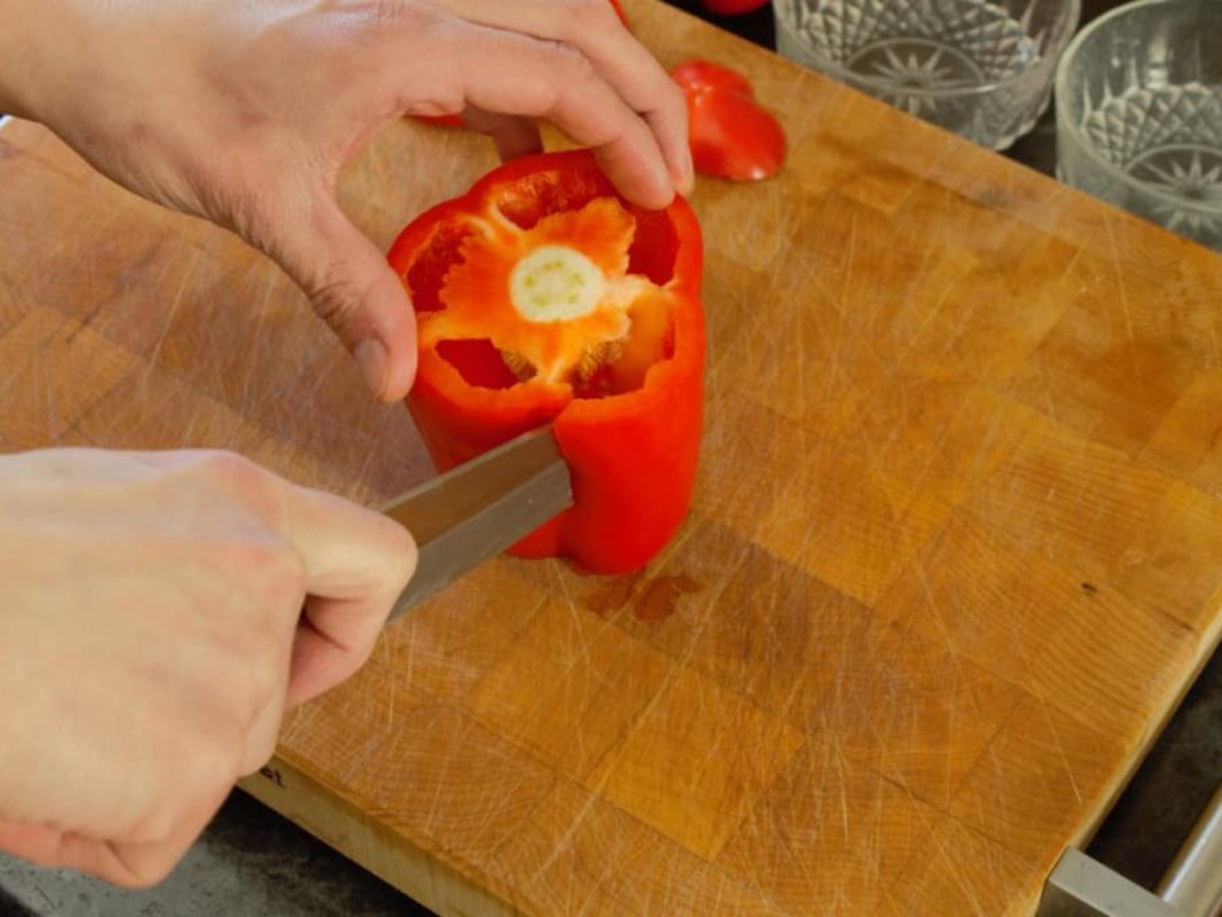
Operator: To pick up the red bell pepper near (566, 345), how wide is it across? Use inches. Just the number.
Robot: 3.1
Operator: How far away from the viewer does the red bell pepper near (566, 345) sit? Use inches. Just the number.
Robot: 25.2
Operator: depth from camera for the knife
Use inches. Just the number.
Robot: 23.6
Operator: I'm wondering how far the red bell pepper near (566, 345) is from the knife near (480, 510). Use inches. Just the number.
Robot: 2.4
